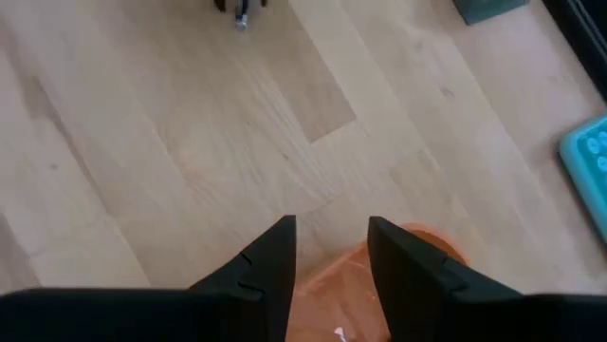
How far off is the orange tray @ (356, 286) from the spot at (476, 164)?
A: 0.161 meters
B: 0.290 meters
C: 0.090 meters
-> A
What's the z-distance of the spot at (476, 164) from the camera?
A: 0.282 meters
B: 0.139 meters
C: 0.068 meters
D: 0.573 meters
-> A
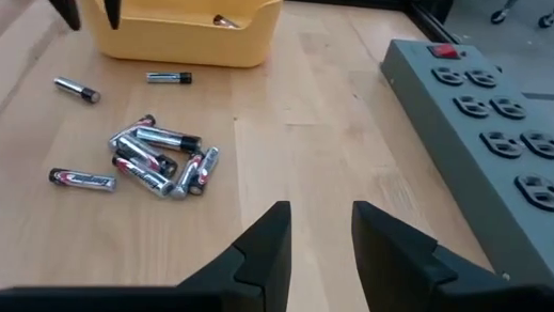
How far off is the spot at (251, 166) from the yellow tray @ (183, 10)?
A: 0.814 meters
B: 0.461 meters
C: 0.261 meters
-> C
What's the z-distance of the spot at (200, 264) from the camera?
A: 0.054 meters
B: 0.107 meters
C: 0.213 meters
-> C
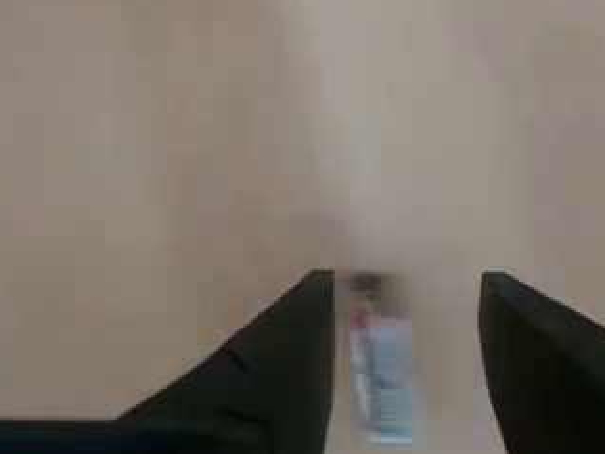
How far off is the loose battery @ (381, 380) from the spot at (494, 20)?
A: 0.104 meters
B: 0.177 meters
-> A
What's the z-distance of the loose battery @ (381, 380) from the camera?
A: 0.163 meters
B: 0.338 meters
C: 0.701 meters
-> A
